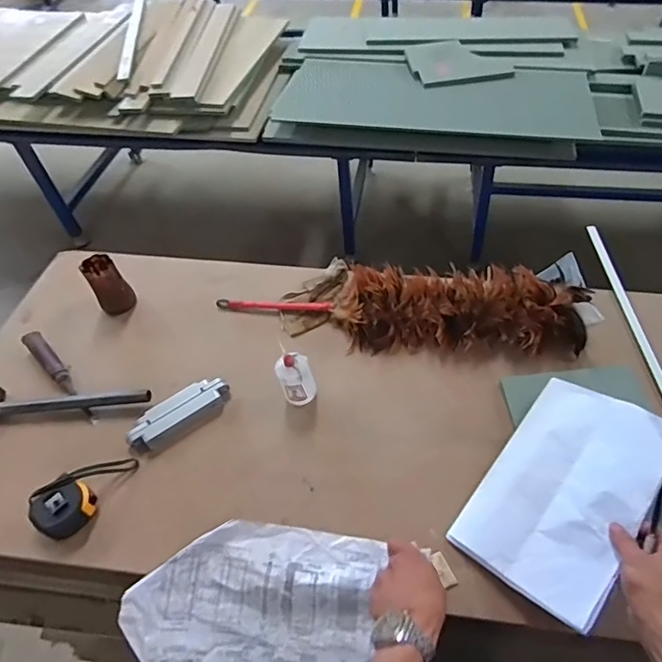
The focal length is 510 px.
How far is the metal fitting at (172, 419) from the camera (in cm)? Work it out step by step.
Edge pixels: (129, 446), (227, 383)
Physical size ≈ 19.4 cm
Size in pixels = √((227 - 129)² + (446 - 383)²) = 117 px
Distance from the camera = focal length × physical size / size in pixels = 510 × 19.4 / 117 = 84.6 cm
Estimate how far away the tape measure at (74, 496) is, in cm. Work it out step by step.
Edge pixels: (32, 525), (139, 463)
Physical size ≈ 18.2 cm
Size in pixels = √((139 - 32)² + (525 - 463)²) = 124 px
Distance from the camera = focal length × physical size / size in pixels = 510 × 18.2 / 124 = 74.9 cm
